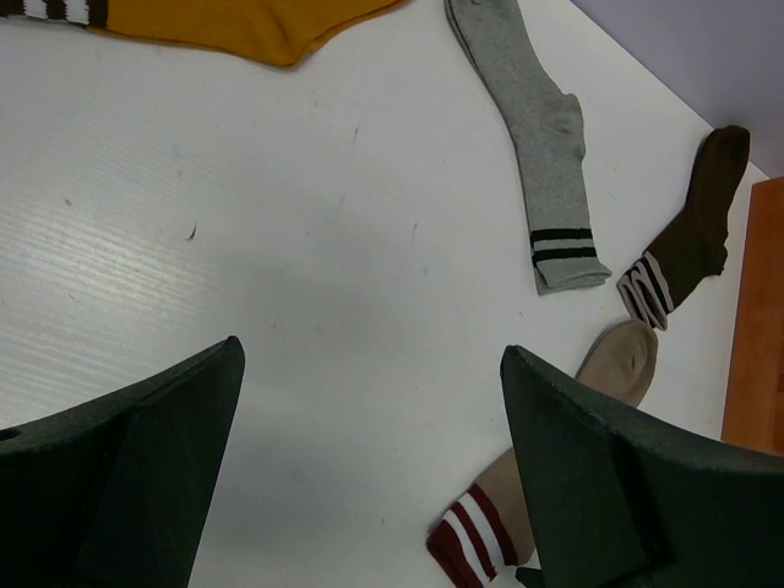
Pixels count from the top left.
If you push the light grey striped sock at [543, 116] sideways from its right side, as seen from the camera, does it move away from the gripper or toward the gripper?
toward the gripper
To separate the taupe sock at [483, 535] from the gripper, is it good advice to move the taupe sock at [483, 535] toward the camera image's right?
yes
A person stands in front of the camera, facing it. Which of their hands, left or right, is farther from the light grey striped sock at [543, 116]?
right
